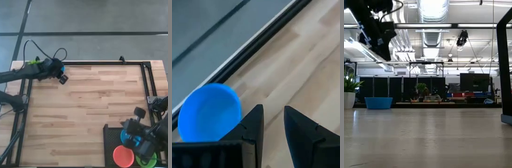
left or right of the gripper, the bowl at (209, 112)? Left
How much does the wrist need to advance for the fingertips to be even with the bowl at (209, 112), in centimeters? About 18.0 centimeters
